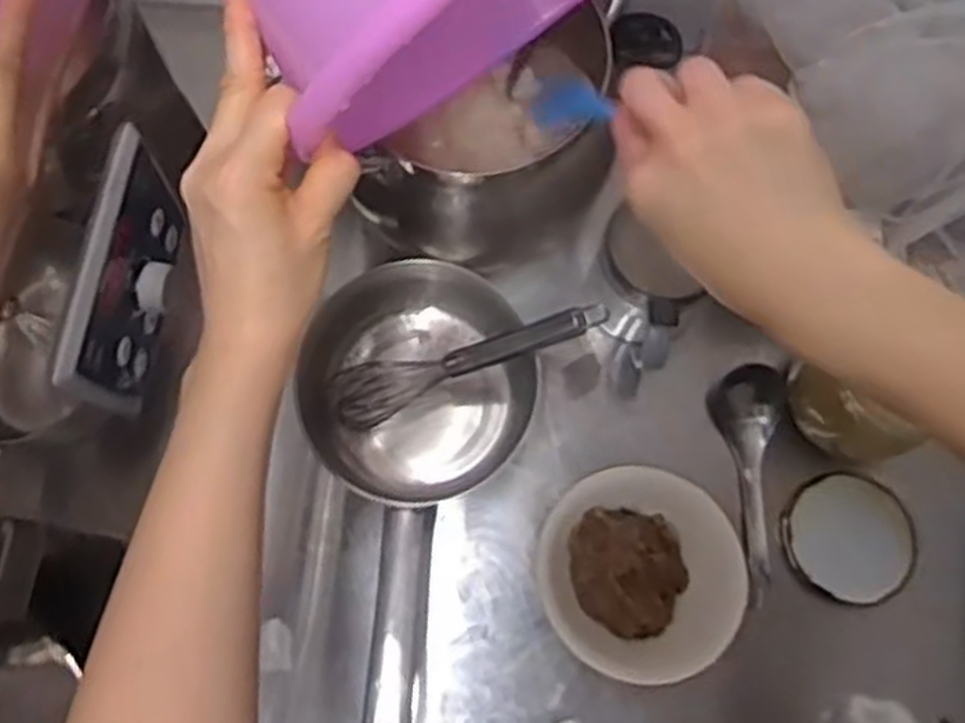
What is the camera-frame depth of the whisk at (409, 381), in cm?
65.1
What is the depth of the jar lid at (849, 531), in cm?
64.6
